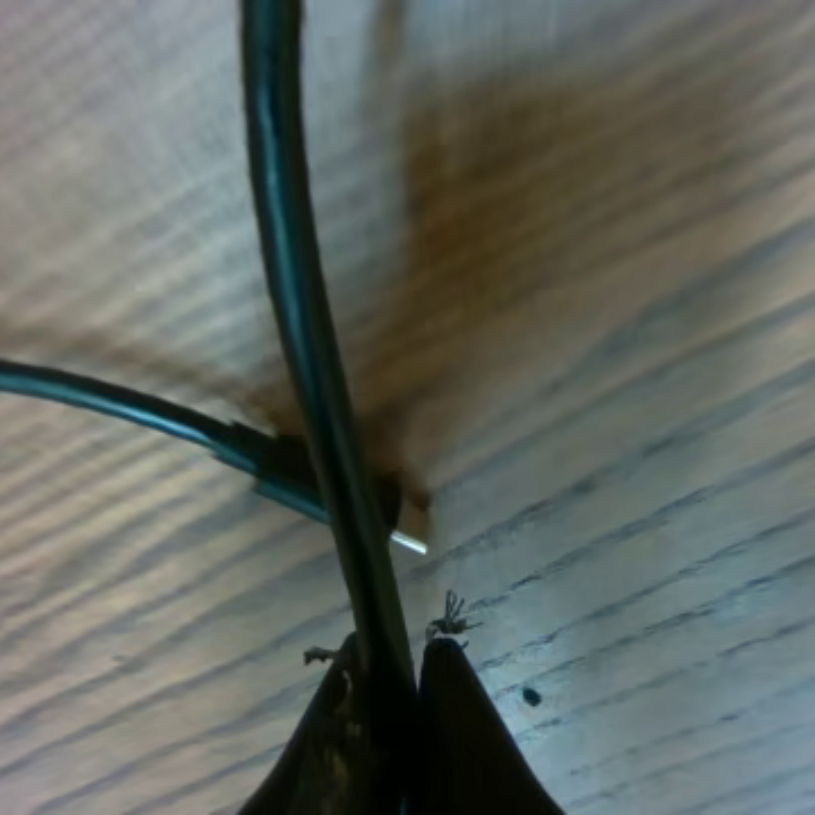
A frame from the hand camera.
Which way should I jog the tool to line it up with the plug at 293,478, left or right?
Left

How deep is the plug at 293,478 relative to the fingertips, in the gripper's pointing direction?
3.2 cm

